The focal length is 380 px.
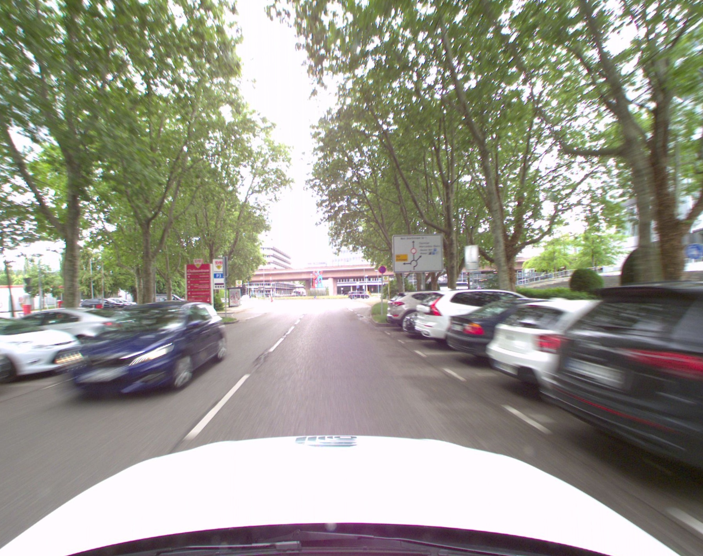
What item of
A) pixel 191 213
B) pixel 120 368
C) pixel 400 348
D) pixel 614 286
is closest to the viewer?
pixel 614 286

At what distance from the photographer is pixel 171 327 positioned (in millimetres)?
6693

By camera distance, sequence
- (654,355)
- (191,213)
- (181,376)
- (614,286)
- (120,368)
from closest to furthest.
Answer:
(654,355) < (614,286) < (120,368) < (181,376) < (191,213)

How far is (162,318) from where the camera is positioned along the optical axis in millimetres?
7951

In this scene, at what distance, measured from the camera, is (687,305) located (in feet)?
10.6

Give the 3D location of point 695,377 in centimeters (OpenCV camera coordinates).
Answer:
(243, 70, 291)

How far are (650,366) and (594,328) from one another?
656 millimetres

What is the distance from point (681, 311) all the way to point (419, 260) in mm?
16682

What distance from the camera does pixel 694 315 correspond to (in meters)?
3.08

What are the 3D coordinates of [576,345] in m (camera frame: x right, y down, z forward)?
(2.09, 0.64, 3.76)

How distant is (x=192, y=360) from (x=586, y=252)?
6406 centimetres

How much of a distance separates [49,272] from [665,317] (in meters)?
64.5

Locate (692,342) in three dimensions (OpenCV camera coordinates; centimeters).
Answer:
(243, 47, 295)

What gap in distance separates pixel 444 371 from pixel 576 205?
86.0 feet

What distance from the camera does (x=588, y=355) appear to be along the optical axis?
3.63 metres

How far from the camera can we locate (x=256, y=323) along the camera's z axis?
69.4ft

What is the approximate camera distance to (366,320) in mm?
21323

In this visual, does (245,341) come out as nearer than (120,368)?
No

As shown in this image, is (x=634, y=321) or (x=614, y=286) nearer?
(x=634, y=321)

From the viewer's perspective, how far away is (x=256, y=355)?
943cm

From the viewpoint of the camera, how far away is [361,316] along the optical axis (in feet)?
85.3

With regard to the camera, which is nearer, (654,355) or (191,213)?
(654,355)

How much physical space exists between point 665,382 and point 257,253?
64488 mm
